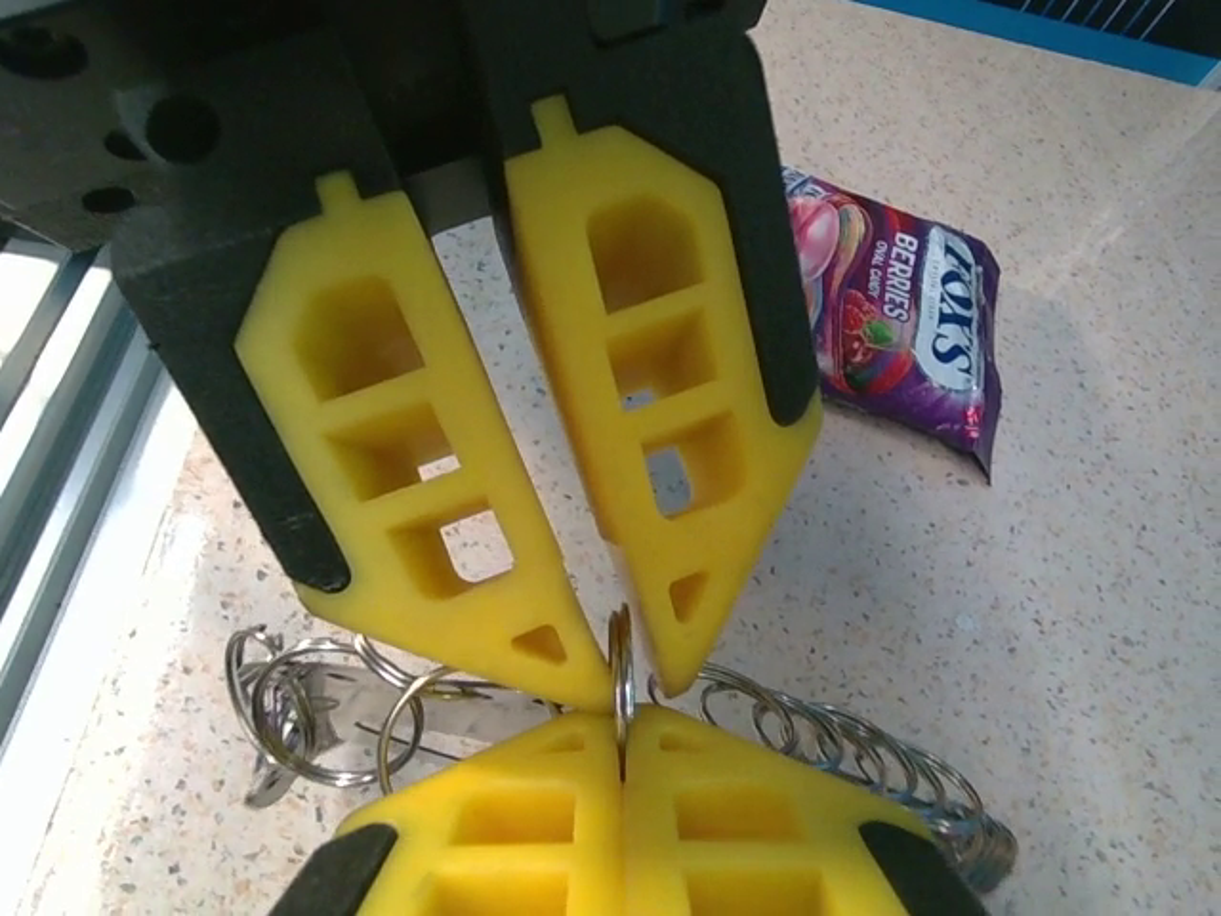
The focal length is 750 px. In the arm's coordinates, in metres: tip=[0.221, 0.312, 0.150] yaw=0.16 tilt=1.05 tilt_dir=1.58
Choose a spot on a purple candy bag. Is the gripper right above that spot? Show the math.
Purple candy bag: pixel (901, 287)
Spot straight below the gripper: (504, 851)
Offset right in the image ≈ 0.151 m
Offset up in the image ≈ 0.217 m
Image right, in the arm's axes = (cos(yaw), sin(yaw)) = (cos(0.16), sin(0.16)) = (0.987, 0.159)
Image up, in the arm's axes = (-sin(yaw), cos(yaw)) = (-0.159, 0.987)
Move = offset right × image right + offset up × image up = 0.151 × (0.987, 0.159) + 0.217 × (-0.159, 0.987) = (0.115, 0.238) m
Goal = tip + move = (0.221, 0.312) + (0.115, 0.238) = (0.336, 0.550) m
Distance to move = √(0.115² + 0.238²) = 0.264 m
Lined up (within 0.02 m)? 0.264 ≥ 0.02, so no
